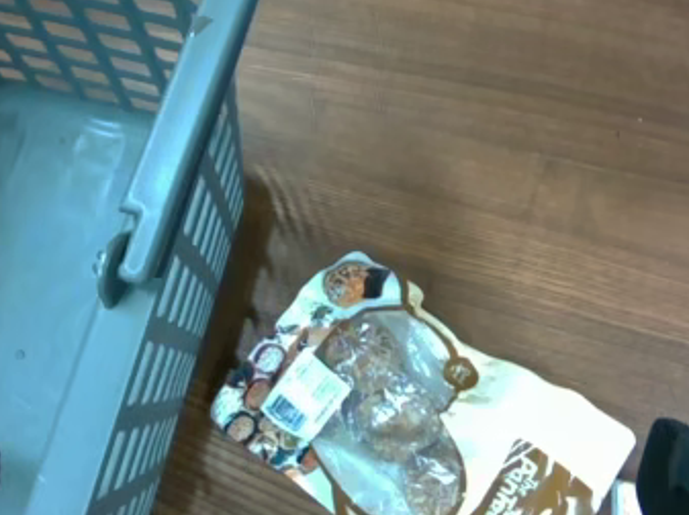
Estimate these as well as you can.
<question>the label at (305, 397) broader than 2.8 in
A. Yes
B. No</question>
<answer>B</answer>
